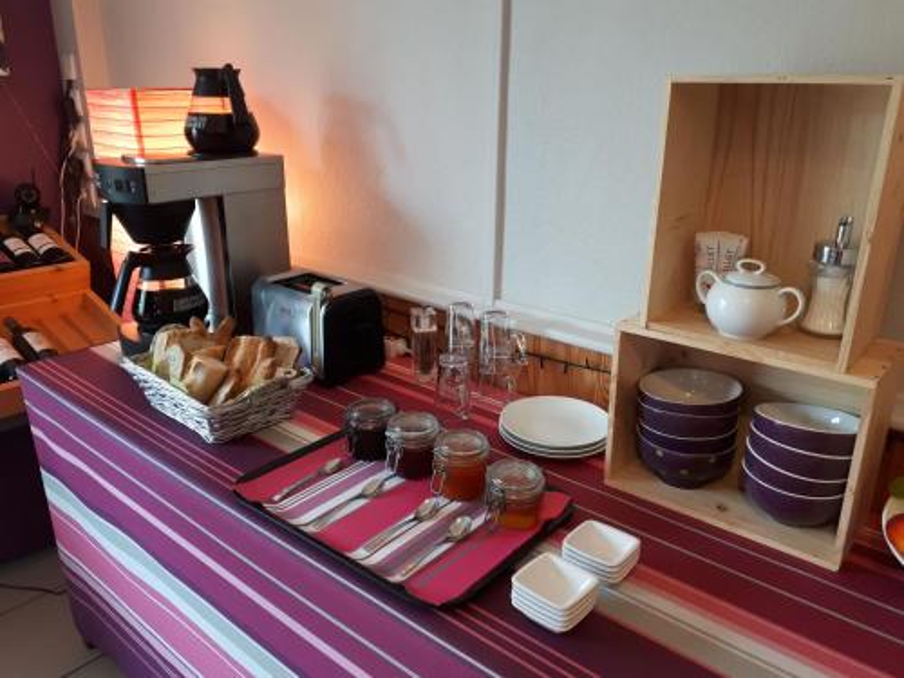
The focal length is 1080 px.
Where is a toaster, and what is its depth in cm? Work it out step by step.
Position in the image: (322, 322)
Edge pixels: (254, 284), (382, 355)
Size in the image = sqrt((382 - 254)^2 + (355 - 284)^2) = 146 px
Physical size ≈ 24.9 cm
Depth = focal length * physical size / size in the image = 1080 * 24.9 / 146 = 184.2 cm
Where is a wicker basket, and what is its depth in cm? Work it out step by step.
Position in the image: (223, 414)
Edge pixels: (145, 395), (291, 409)
Size in the image = sqrt((291 - 145)^2 + (409 - 395)^2) = 147 px
Physical size ≈ 22.6 cm
Depth = focal length * physical size / size in the image = 1080 * 22.6 / 147 = 166.0 cm
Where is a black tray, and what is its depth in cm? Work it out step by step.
Position in the image: (367, 572)
Edge pixels: (234, 489), (512, 565)
Size in the image = sqrt((512 - 234)^2 + (565 - 489)^2) = 288 px
Physical size ≈ 38.2 cm
Depth = focal length * physical size / size in the image = 1080 * 38.2 / 288 = 143.2 cm
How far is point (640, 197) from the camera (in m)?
1.622
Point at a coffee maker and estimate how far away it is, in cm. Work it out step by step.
Position in the image: (194, 234)
Edge pixels: (120, 275), (282, 190)
Size in the image = sqrt((282 - 120)^2 + (275 - 190)^2) = 183 px
Physical size ≈ 33.0 cm
Depth = focal length * physical size / size in the image = 1080 * 33.0 / 183 = 194.8 cm
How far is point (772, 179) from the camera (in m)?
1.475
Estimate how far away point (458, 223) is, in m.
1.870
